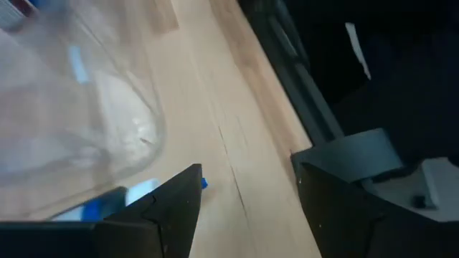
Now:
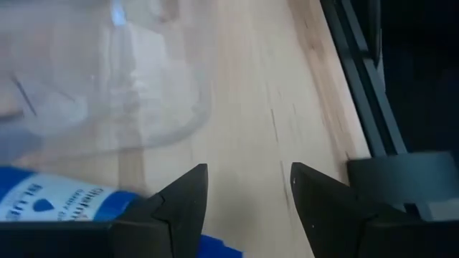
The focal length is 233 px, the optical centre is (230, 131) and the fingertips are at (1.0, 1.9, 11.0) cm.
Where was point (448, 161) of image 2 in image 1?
[383, 135]
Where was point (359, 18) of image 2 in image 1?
[282, 31]
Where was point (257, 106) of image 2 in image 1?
[205, 125]
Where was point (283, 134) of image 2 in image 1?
[231, 144]
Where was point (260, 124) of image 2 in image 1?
[210, 139]
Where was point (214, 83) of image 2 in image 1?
[168, 112]
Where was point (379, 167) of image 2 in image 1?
[321, 153]
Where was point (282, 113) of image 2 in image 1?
[228, 128]
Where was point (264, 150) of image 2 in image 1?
[215, 161]
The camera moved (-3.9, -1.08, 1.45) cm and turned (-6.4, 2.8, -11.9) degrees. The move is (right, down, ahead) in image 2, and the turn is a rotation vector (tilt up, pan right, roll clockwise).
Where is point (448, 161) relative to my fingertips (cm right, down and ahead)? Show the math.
Same point in image 1: (383, 135)
Lens distortion: small
Corrected for the turn = (383, 135) rotated by (6.4, -2.8, 11.9) degrees = (366, 139)
Shift in x = 366 - 448 = -82 px
Pixels from centre = 366 - 230 = 136 px
Depth = (focal length × move right - pixels from centre × move ahead) / shift = (233 × (-3.9) - 136 × 1.45) / (-82) = (-908.7 - 197.2) / (-82) = -1105.9 / (-82) = 13.5 cm
Right of the camera ≈ 12.8 cm
Down from the camera ≈ 1.8 cm
From the fingertips = (right, down, depth) - fingertips = (12.8, 1.8, 13.5) - (1.0, 1.9, 11.0) = (11.8, -0.1, 2.5) cm
Between the fingers? no
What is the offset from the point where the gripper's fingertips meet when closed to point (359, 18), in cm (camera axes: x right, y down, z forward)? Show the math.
Same point in image 1: (282, 31)
Lens distortion: small
Corrected for the turn = (282, 31) rotated by (6.4, -2.8, 11.9) degrees = (296, 13)
Shift in x = 296 - 359 = -63 px
Pixels from centre = 296 - 230 = 66 px
Depth = (focal length × move right - pixels from centre × move ahead) / shift = (233 × (-3.9) - 66 × 1.45) / (-63) = (-908.7 - 95.7) / (-63) = -1004.4 / (-63) = 15.9 cm
Right of the camera = (x - centre x) × depth / focal length = (359 - 230) × 15.9 / 233 = 8.8 cm
Down from the camera = (y - centre y) × depth / focal length = (18 - 131) × 15.9 / 233 = -7.7 cm
From the fingertips = (right, down, depth) - fingertips = (8.8, -7.7, 15.9) - (1.0, 1.9, 11.0) = (7.8, -9.6, 4.9) cm
Between the fingers? no
